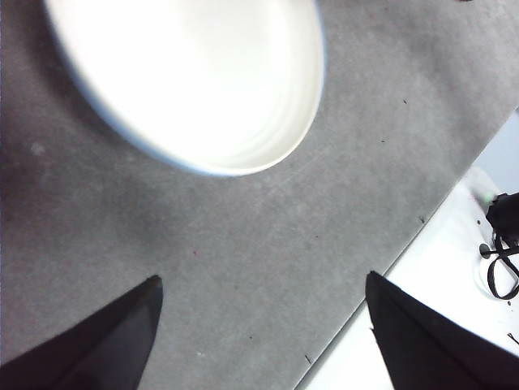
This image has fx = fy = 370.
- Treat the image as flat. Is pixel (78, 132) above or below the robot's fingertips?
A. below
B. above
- B
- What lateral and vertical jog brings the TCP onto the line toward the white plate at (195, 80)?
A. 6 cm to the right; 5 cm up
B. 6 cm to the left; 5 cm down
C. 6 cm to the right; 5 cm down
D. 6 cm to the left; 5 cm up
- D
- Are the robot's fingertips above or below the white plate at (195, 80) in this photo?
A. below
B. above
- A
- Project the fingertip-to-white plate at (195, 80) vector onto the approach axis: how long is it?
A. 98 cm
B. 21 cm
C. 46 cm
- B
